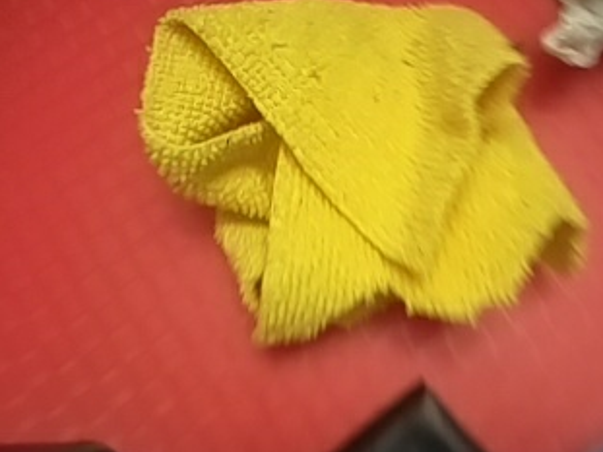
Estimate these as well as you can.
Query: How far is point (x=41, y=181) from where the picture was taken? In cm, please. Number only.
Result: 19.1
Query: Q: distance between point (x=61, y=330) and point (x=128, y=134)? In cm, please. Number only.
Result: 5.8
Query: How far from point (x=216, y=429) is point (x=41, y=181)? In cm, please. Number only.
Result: 8.7
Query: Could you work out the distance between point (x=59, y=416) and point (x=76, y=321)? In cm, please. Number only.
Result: 2.6
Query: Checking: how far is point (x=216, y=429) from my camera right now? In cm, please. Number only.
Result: 16.9
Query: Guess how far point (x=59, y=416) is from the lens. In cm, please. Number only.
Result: 17.5
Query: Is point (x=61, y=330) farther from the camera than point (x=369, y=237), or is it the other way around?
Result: point (x=61, y=330)
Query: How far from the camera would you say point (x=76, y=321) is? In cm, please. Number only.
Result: 18.0
